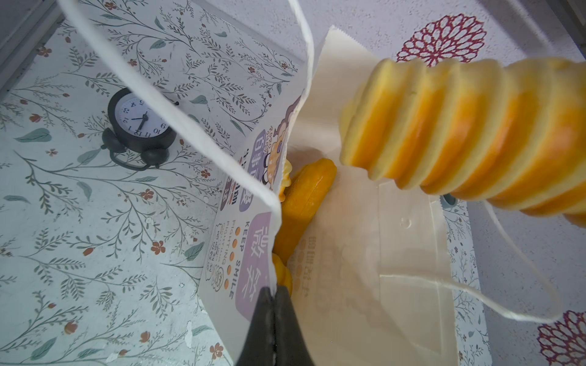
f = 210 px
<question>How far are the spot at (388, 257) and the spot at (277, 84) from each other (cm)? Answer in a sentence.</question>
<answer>Taking depth into account, the spot at (388, 257) and the spot at (277, 84) are 41.5 cm apart.</answer>
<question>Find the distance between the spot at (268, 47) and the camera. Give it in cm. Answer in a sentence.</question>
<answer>From where the picture was taken, the spot at (268, 47) is about 49.0 cm away.</answer>
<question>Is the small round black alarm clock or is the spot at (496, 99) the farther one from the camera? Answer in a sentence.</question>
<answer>Out of the small round black alarm clock and the spot at (496, 99), the one further from the camera is the small round black alarm clock.</answer>
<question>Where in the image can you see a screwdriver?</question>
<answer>I'd need a view that shows the screwdriver, and this one doesn't.</answer>
